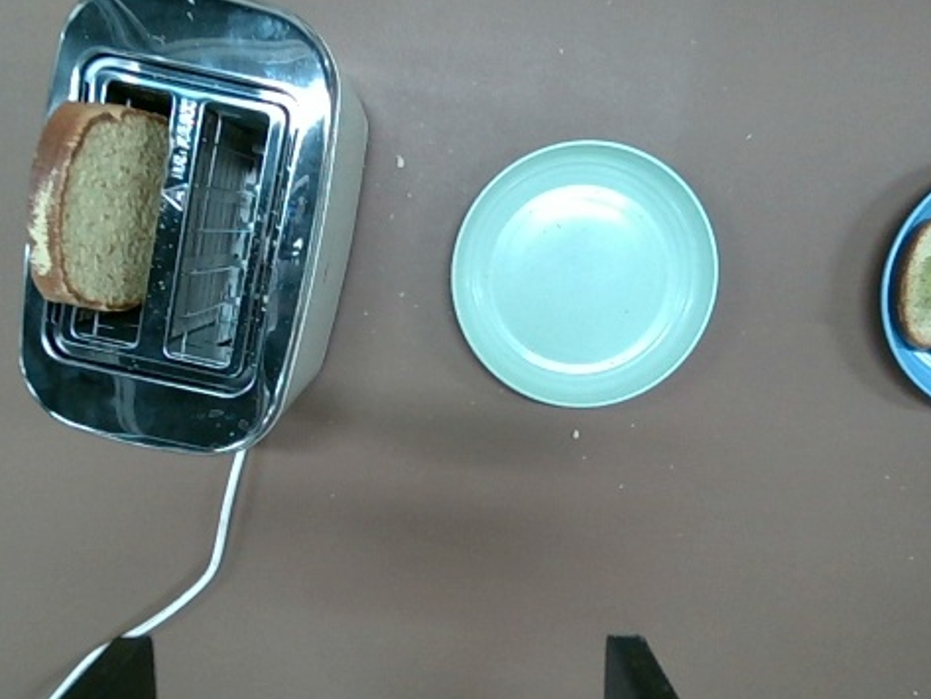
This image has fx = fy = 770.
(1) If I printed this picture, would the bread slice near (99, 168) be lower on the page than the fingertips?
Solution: no
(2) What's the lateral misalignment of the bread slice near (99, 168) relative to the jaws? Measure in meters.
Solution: left: 0.154 meters
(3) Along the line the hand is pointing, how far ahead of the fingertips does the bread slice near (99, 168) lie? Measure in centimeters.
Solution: approximately 22.2 centimeters
